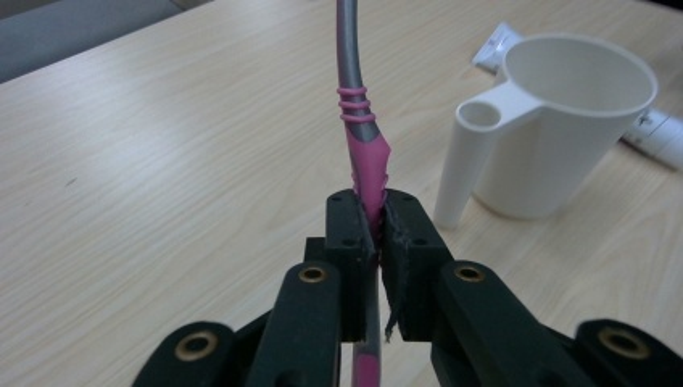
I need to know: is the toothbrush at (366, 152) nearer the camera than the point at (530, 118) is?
yes
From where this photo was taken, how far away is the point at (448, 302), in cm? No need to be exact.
approximately 7 centimetres
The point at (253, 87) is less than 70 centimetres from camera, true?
yes
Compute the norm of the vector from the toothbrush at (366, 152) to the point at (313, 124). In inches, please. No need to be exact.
approximately 9 inches
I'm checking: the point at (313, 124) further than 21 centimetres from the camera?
yes
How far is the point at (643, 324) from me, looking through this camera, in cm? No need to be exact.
approximately 20 centimetres
